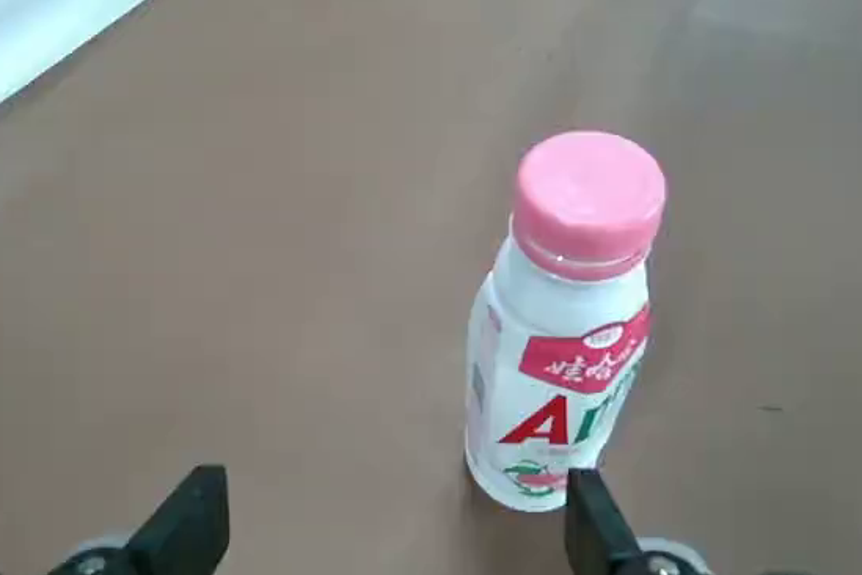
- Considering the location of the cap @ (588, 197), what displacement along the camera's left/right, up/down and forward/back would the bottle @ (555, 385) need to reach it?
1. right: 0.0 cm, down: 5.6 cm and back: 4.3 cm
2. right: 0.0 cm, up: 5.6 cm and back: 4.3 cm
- 2.
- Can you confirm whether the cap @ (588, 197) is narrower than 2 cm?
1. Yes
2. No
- 2.
